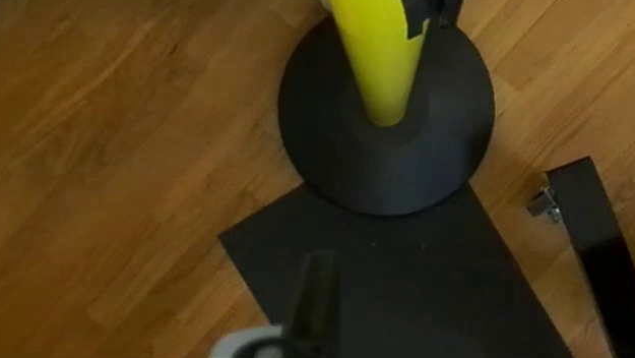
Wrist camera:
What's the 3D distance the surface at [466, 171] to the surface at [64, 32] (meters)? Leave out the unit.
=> 0.70
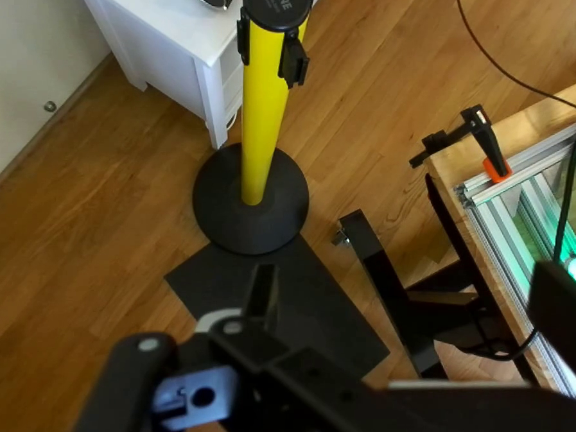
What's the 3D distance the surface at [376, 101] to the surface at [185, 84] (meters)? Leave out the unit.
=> 0.68
